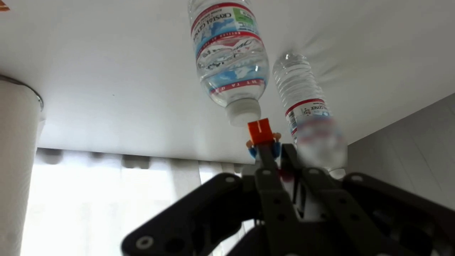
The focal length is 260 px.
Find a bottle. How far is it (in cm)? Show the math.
Location: (228, 45)
Edge pixels: (196, 66), (266, 55)
Size in the image = √((266 − 196)² + (66 − 55)²) = 71 px
Real size ≈ 6.0 cm
Depth = focal length × real size / size in the image = 260 × 6.0 / 71 = 22.0 cm
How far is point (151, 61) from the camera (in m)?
0.405
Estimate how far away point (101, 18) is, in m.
0.327
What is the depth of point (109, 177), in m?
0.649
